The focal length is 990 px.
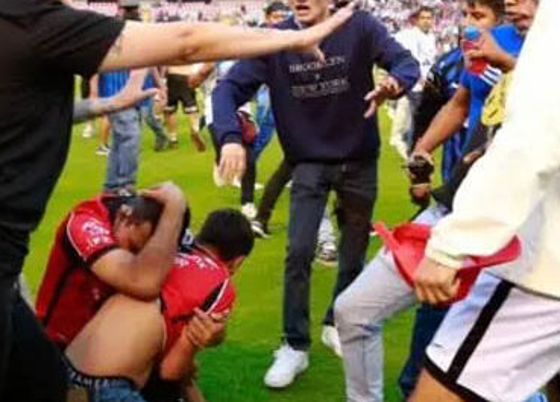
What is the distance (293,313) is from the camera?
4.94m

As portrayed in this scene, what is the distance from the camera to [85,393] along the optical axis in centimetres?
345

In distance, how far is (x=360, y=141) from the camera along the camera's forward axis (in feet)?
16.1

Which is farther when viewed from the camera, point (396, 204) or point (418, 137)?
point (396, 204)

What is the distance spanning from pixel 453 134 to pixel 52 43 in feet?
8.06

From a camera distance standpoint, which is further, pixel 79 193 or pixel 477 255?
pixel 79 193

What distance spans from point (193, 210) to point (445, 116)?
564 cm

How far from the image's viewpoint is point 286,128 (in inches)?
195

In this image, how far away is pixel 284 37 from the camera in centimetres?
249

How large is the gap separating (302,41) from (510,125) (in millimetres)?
552

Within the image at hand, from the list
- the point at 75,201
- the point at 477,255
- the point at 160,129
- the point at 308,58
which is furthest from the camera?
the point at 160,129

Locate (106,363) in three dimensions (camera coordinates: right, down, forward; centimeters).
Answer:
(-61, 57, 342)

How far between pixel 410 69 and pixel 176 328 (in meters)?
1.82

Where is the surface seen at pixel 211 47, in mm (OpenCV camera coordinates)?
(-168, -376, 2431)

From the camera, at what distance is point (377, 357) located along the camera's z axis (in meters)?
3.90

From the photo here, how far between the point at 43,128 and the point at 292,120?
2.61 metres

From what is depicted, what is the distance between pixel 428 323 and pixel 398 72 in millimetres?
1270

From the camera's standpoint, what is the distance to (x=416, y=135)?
5088 mm

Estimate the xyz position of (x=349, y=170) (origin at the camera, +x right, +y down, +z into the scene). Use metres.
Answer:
(0.35, -0.15, 4.93)

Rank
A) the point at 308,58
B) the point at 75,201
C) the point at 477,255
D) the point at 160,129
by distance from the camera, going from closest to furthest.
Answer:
the point at 477,255, the point at 308,58, the point at 75,201, the point at 160,129

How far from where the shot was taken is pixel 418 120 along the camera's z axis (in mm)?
4934

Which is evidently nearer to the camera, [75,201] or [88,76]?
[88,76]

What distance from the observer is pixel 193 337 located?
3.62 m
